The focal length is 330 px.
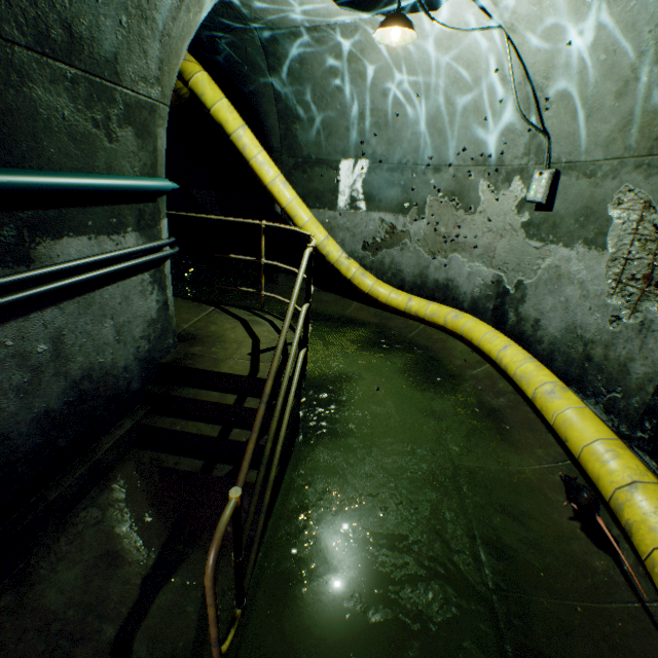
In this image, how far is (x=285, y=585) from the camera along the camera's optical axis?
2432 mm

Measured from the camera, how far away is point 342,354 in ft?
19.4

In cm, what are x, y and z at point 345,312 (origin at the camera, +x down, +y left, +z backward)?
(-37, -37, -722)

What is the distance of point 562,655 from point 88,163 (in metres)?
4.37

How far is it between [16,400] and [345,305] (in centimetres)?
595

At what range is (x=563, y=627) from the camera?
220cm

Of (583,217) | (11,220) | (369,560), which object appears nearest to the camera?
(11,220)

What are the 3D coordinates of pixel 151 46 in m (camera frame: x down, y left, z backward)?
(-1.99, 1.25, -2.32)

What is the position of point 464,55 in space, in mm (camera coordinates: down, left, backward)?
(-3601, -1777, -4324)

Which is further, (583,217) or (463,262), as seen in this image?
(463,262)

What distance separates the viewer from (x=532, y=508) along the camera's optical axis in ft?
9.88

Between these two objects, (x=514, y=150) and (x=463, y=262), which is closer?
(x=514, y=150)

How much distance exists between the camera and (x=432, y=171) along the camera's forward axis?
5.95 meters

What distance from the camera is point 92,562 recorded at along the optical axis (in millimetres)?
2146

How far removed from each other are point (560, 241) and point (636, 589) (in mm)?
3626

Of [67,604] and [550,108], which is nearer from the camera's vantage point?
[67,604]

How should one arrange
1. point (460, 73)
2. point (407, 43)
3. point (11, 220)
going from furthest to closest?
point (460, 73), point (407, 43), point (11, 220)

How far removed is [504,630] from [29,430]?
10.9 feet

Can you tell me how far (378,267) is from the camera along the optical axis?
723 cm

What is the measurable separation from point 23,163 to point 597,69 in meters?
4.86

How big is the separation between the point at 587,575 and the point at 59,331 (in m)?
4.14

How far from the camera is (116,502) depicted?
248 centimetres

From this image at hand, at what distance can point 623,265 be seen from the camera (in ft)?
11.1
